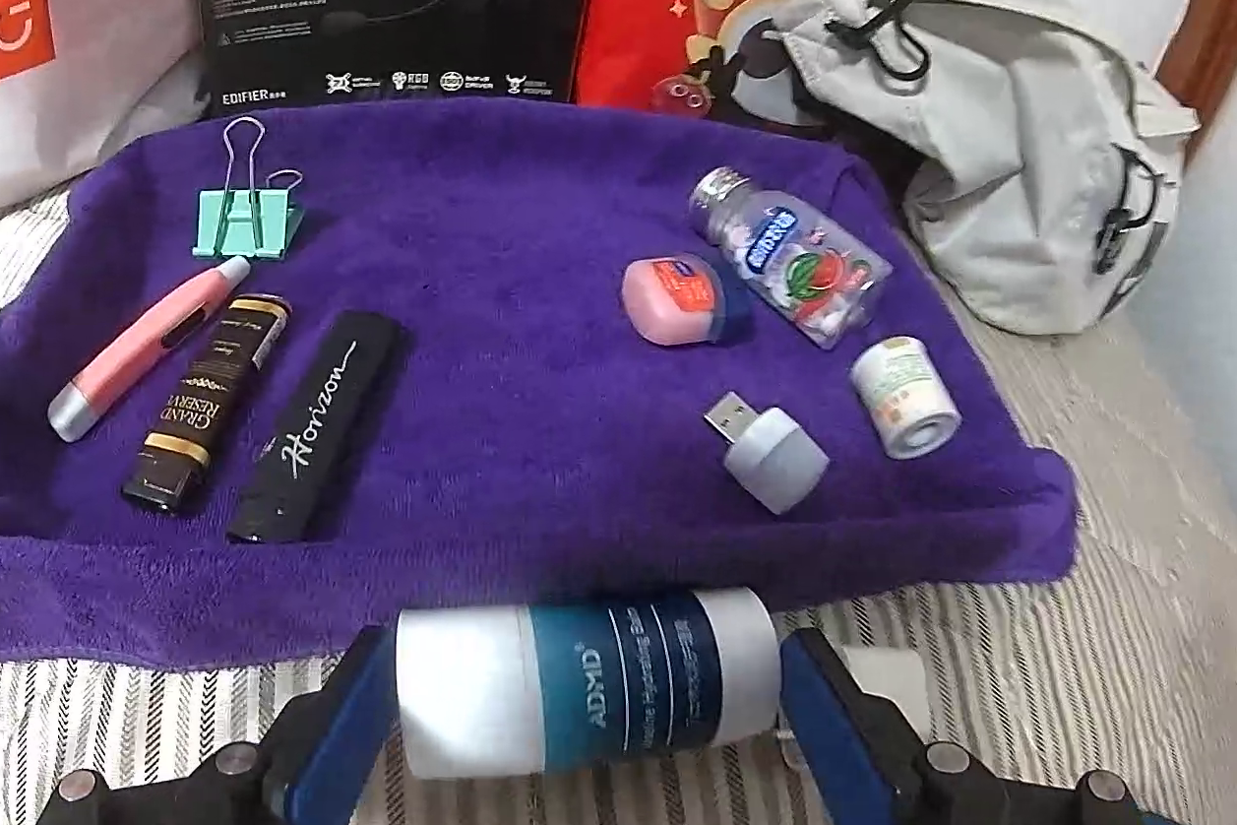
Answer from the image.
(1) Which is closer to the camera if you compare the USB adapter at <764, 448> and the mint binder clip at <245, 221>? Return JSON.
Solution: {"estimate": "USB adapter"}
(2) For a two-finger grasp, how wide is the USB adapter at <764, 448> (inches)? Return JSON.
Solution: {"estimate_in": 0.9}
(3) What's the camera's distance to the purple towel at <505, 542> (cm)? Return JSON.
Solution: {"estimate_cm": 11.4}
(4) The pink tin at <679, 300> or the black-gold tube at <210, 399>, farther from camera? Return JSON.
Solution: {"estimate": "pink tin"}
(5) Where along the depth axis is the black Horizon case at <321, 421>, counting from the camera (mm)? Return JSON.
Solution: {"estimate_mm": 145}
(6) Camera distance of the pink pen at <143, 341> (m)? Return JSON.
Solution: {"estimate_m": 0.151}
